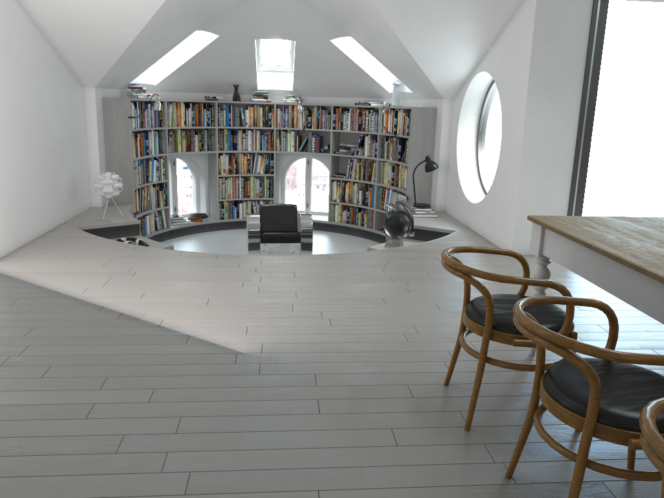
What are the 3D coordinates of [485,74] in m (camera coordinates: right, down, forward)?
(1.75, -1.79, 6.56)

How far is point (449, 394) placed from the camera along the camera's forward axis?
2809 mm

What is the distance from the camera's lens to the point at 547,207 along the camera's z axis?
547 cm

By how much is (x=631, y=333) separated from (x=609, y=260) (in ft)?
4.86

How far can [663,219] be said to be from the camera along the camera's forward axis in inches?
126

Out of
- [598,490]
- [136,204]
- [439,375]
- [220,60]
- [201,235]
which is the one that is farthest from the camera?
[201,235]

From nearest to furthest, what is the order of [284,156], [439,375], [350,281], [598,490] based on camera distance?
[598,490]
[439,375]
[350,281]
[284,156]

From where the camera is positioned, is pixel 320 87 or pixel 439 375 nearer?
pixel 439 375

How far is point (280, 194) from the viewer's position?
32.6 feet

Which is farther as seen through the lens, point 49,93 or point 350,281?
point 49,93

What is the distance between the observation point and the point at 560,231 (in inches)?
111

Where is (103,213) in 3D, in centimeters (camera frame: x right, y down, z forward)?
(-276, -23, 694)

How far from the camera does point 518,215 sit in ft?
17.9

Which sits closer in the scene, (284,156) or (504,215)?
(504,215)

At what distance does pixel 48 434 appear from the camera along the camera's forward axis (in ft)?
7.79

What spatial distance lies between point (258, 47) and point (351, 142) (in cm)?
207

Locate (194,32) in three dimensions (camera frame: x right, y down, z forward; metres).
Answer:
(-1.89, -2.74, 7.91)

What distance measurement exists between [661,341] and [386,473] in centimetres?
229

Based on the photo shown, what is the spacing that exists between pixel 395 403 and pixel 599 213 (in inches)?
251

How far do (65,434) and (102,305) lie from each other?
1.60 meters

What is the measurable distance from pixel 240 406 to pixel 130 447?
1.69 ft

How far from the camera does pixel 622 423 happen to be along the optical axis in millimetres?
1713

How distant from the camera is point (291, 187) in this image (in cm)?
3297
